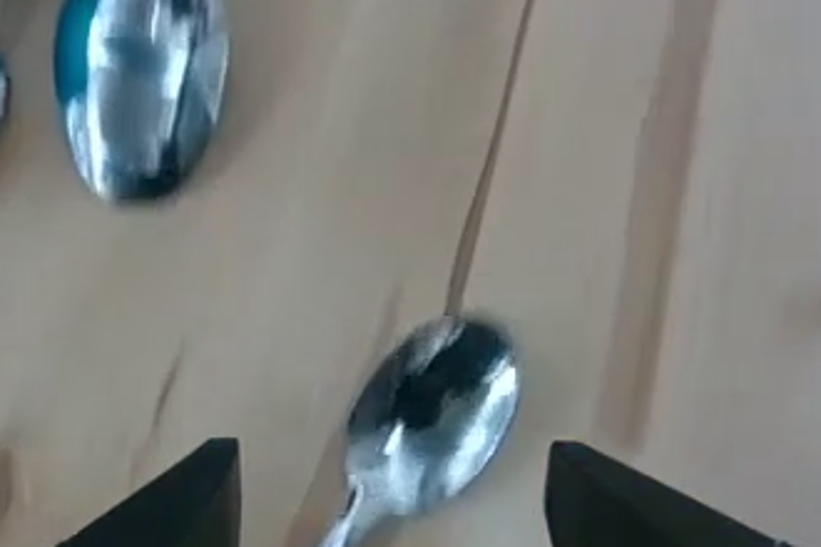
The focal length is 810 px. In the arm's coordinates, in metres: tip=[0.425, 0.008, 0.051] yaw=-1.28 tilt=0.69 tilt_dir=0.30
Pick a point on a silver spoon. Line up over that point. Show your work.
Silver spoon: at (143, 26)
Where the gripper would land: (377, 522)
Offset right in the picture ≈ -0.051 m
Offset up in the picture ≈ 0.111 m
Picture right, in the arm's axes = (cos(yaw), sin(yaw)) = (cos(-1.28), sin(-1.28)) = (0.287, -0.958)
Picture up, in the arm's axes = (-sin(yaw), cos(yaw)) = (0.958, 0.287)
Move = offset right * picture right + offset up * picture up = -0.051 * (0.287, -0.958) + 0.111 * (0.958, 0.287) = (0.092, 0.081) m
New position = tip + move = (0.425, 0.008) + (0.092, 0.081) = (0.517, 0.089) m
Length of the move = sqrt(0.092^2 + 0.081^2) = 0.123 m
Already lined up (within 0.02 m)? 0.123 >= 0.02, so no
